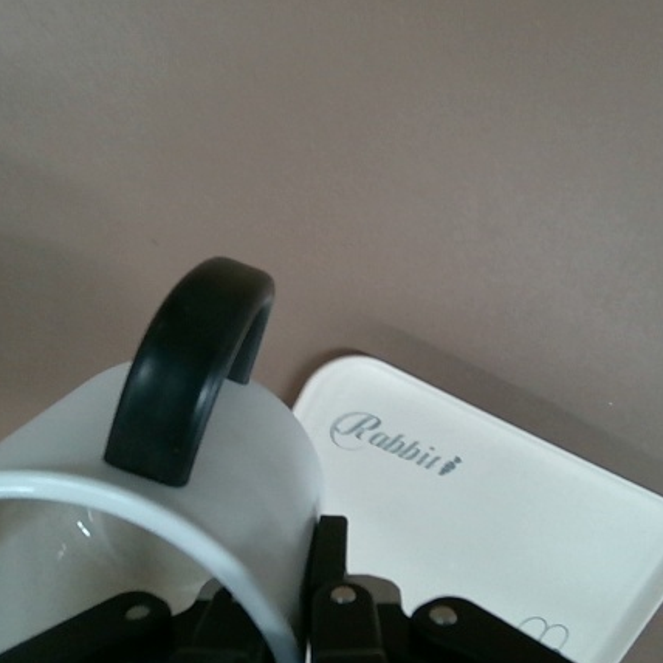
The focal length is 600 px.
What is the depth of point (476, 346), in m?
0.372
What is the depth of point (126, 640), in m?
0.103
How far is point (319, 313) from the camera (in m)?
0.354
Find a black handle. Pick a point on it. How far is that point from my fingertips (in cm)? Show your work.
Where the fingertips would meet: at (309, 571), depth: about 16.4 cm
Black handle: at (203, 338), depth: about 10.6 cm
Ahead = object depth - fingertip depth = 10.6 - 16.4 = -5.8 cm
Right of the fingertips: about -1.5 cm
Down from the fingertips: about -6.3 cm
Distance = sqrt(ahead^2 + right^2 + down^2) = sqrt((-5.8)^2 + (-1.5)^2 + (-6.3)^2) = 8.7 cm
